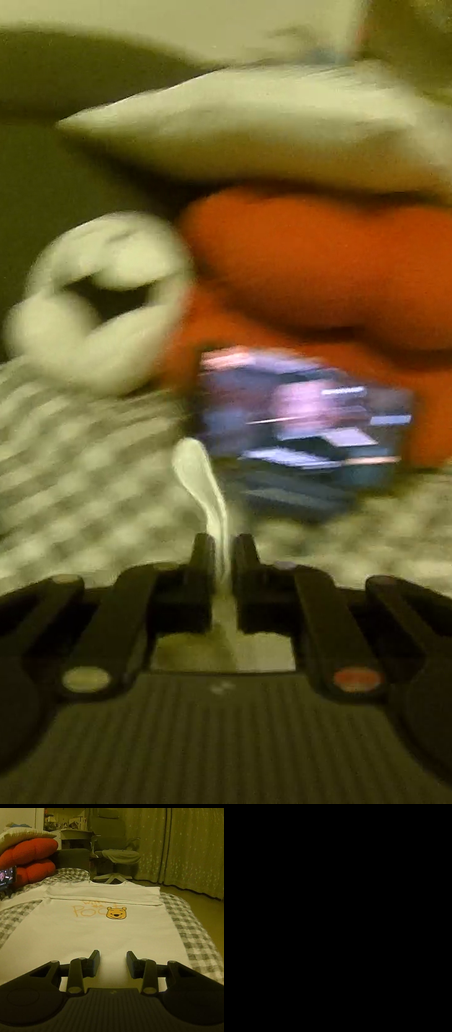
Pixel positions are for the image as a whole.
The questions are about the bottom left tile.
Operator: Identify the one closer to the camera: the pale pillow at (17, 839) or the spot at pixel (103, 909).
Robot: spot at pixel (103, 909)
Operator: The office chair at (120, 856) is it farther from camera than the white T-shirt at (83, 932)? Write 1 for yes and 0 for no.
Robot: 1
Operator: In three-dimensional space, how far apart are the spot at pixel (81, 874) and the pale pillow at (17, 839)? Measure in m.
Robot: 0.43
